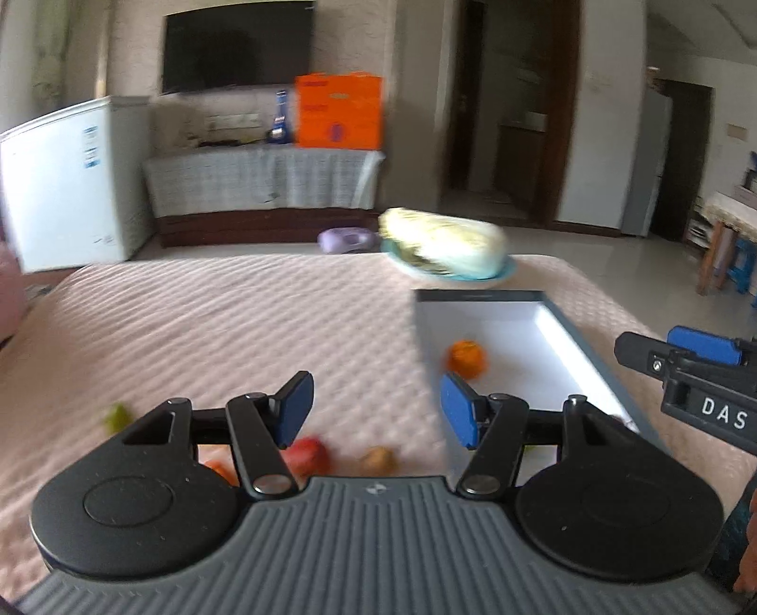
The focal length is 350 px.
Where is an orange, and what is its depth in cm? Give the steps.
Position in the image: (466, 357)
Edges: (445, 360), (487, 360)
Size in the image = 487 - 445 = 42 px
True size ≈ 4.1 cm
Depth = focal length * true size / size in the image = 350 * 4.1 / 42 = 34.2 cm
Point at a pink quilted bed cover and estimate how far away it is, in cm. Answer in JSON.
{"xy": [213, 322], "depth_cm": 39.1}
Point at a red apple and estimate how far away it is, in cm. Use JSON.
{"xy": [310, 454], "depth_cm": 21.9}
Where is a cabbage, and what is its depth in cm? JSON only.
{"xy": [445, 246], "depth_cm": 51.2}
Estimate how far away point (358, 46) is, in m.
1.73
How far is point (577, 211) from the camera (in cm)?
252.7
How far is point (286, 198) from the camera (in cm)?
171.8
